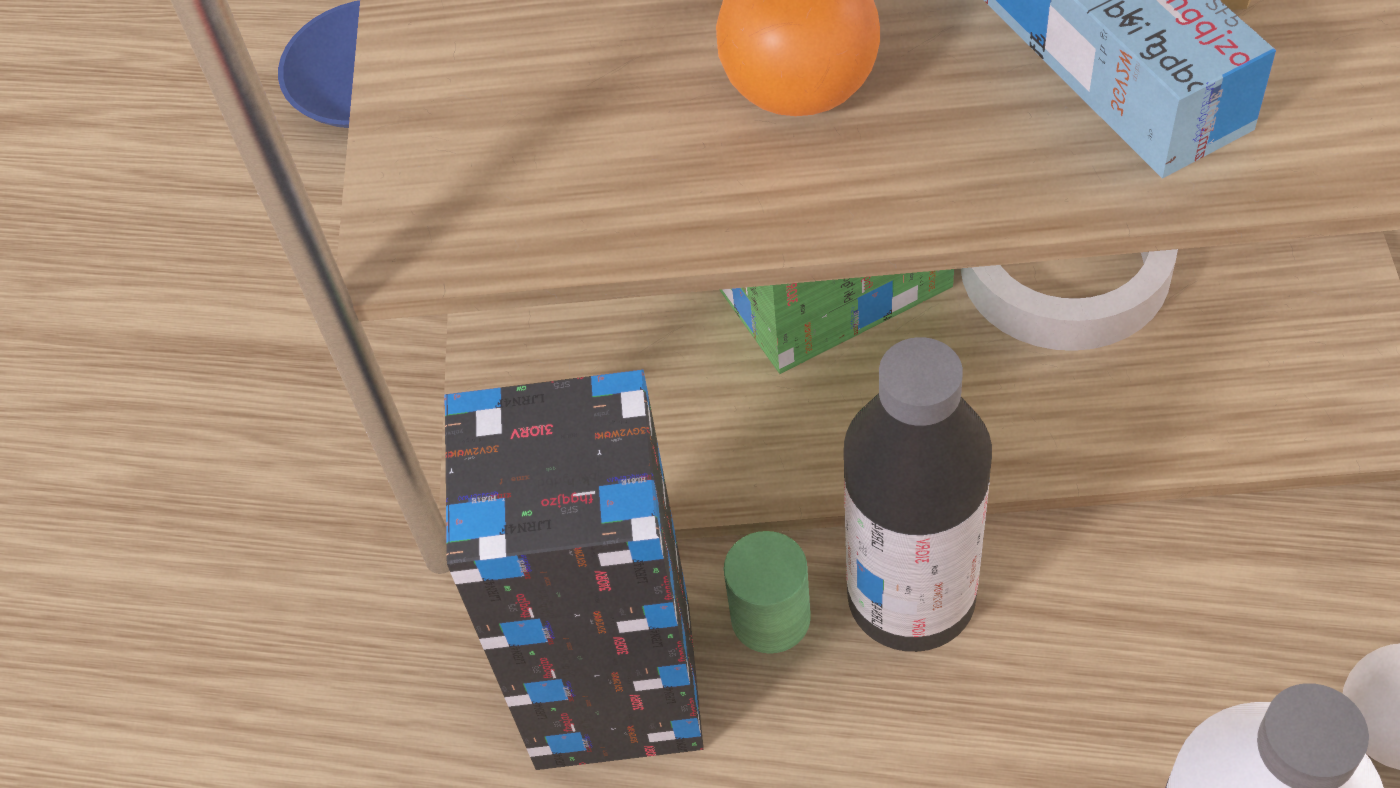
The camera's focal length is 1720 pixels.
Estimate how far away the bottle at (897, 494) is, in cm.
66.2
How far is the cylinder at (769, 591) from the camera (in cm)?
72.2
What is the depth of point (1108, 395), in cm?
80.2
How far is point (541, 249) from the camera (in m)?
0.640
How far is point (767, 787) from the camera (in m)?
0.720
